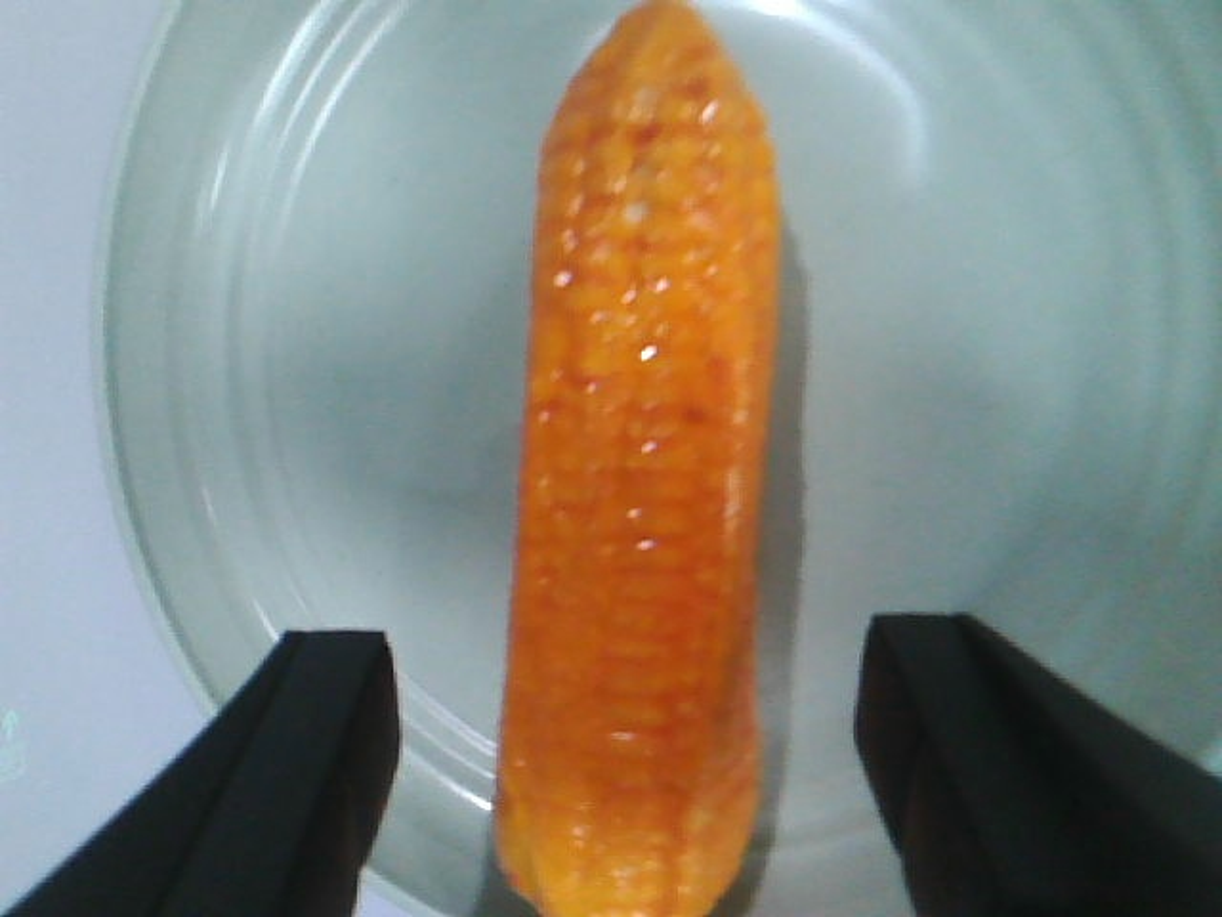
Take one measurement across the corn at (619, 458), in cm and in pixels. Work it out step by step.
True size ≈ 3.6 cm
Opposite edges: (523, 452), (763, 467)
Size in pixels = √((763 − 523)² + (467 − 452)²) = 240 px
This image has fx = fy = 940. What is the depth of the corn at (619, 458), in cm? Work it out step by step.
Depth = focal length × true size / size in pixels = 940 × 3.6 / 240 = 14.1 cm
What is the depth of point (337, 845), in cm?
8.9
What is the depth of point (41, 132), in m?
0.220
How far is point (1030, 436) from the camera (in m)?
0.151
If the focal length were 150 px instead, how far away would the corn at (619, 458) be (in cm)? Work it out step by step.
Depth = focal length × true size / size in pixels = 150 × 3.6 / 240 = 2.2 cm
